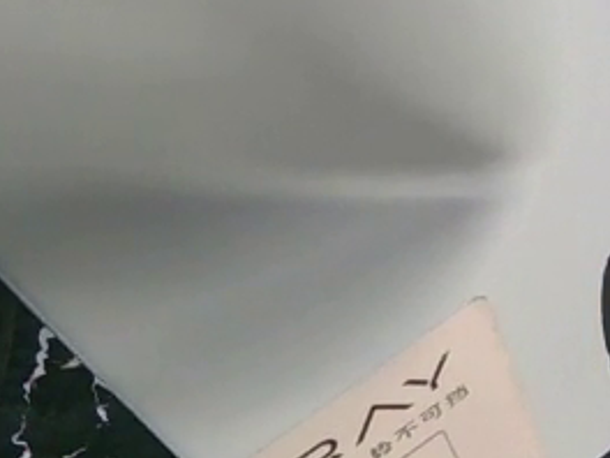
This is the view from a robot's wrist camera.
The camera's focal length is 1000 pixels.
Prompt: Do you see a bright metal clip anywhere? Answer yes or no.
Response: no

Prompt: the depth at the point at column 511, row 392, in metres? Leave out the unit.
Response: 0.211

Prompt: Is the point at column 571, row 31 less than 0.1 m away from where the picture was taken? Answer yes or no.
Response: no

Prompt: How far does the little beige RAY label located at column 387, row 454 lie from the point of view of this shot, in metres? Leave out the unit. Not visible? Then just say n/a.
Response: 0.201

